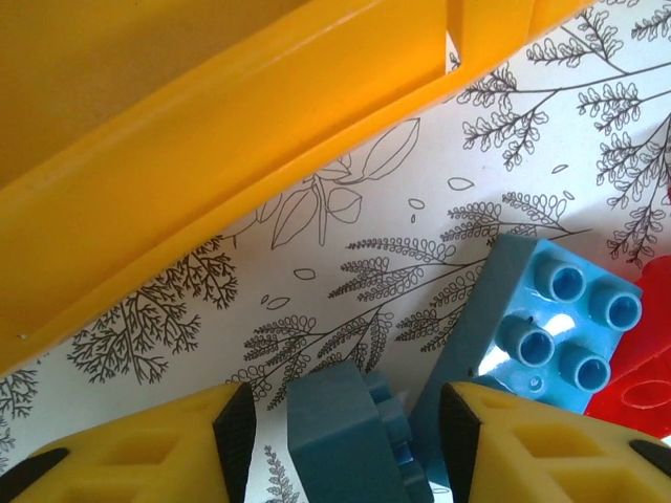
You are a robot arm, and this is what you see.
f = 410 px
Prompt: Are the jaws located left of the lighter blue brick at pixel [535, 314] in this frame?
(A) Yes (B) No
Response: (A) Yes

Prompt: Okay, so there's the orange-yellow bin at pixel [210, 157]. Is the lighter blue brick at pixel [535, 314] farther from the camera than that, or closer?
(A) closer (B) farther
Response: (B) farther

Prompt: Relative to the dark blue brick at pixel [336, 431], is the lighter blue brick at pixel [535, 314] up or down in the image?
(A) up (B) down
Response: (A) up

